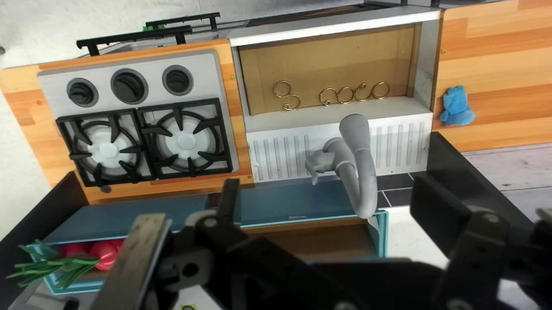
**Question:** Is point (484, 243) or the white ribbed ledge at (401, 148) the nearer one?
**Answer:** point (484, 243)

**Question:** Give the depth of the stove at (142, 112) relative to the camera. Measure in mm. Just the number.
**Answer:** 557

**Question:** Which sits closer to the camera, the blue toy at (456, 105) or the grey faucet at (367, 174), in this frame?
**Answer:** grey faucet

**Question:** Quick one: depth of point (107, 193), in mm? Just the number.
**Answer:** 635

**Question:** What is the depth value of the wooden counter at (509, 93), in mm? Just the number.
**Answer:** 523

